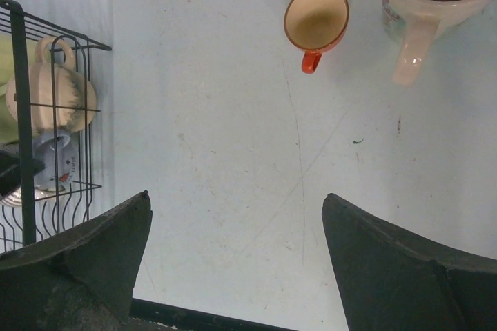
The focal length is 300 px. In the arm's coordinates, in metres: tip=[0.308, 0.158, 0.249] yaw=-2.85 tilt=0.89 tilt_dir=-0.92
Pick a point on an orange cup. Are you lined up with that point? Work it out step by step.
Orange cup: at (317, 17)
Where the gripper would land if lowered vertically: (312, 165)
Error right in the image ~ 0.005 m
Error up in the image ~ 0.172 m
Image right, in the arm's axes = (cos(yaw), sin(yaw)) = (cos(-2.85), sin(-2.85)) = (-0.958, -0.287)
Image up, in the arm's axes = (-sin(yaw), cos(yaw)) = (0.287, -0.958)
Move = error right * image right + error up * image up = 0.005 * (-0.958, -0.287) + 0.172 * (0.287, -0.958) = (0.045, -0.166) m
Target = tip + move = (0.308, 0.158) + (0.045, -0.166) = (0.353, -0.008) m
Length of the move = sqrt(0.045**2 + (-0.166)**2) = 0.172 m
Lined up (within 0.02 m)? 0.172 >= 0.02, so no
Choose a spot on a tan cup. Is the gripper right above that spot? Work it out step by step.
Tan cup: at (71, 103)
Where the gripper would land if lowered vertically: (312, 165)
Error right in the image ~ -0.309 m
Error up in the image ~ 0.079 m
Image right, in the arm's axes = (cos(yaw), sin(yaw)) = (cos(-2.85), sin(-2.85)) = (-0.958, -0.287)
Image up, in the arm's axes = (-sin(yaw), cos(yaw)) = (0.287, -0.958)
Move = error right * image right + error up * image up = -0.309 * (-0.958, -0.287) + 0.079 * (0.287, -0.958) = (0.319, 0.013) m
Target = tip + move = (0.308, 0.158) + (0.319, 0.013) = (0.627, 0.171) m
Length of the move = sqrt(0.319**2 + 0.013**2) = 0.319 m
Lined up (within 0.02 m)? 0.319 >= 0.02, so no
